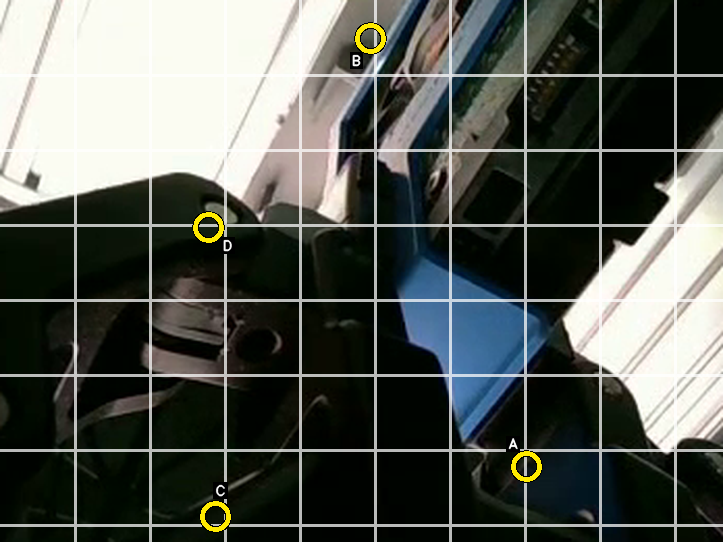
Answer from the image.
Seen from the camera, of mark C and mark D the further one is mark D.
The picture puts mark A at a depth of 122 mm.
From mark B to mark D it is 367 mm.
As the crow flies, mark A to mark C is 60 mm.
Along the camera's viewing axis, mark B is 451 mm out.
